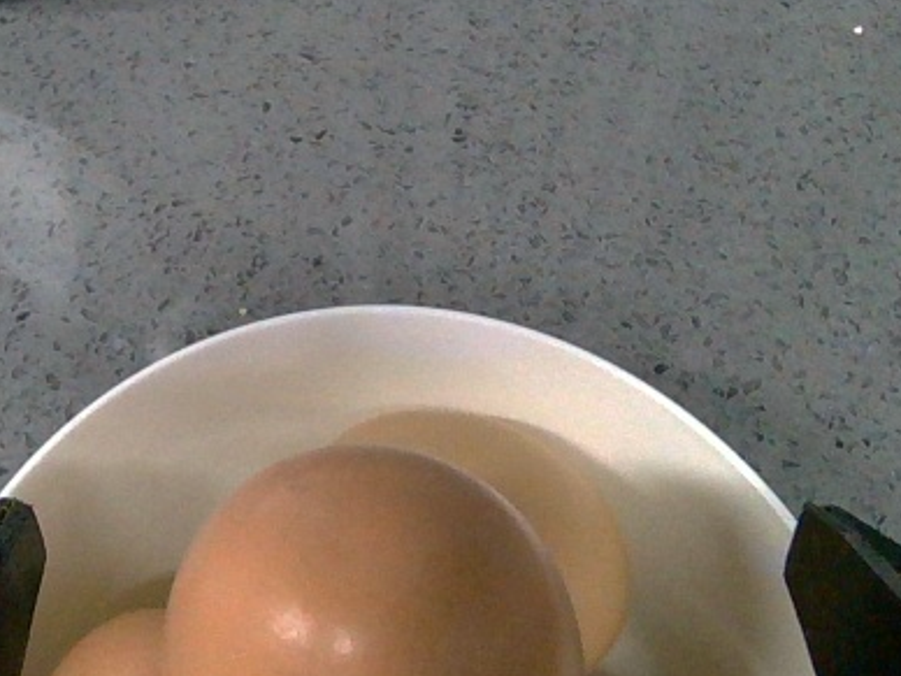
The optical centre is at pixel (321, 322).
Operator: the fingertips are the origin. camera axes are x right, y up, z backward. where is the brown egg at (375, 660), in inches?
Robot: [-0.1, -0.3, 0.8]
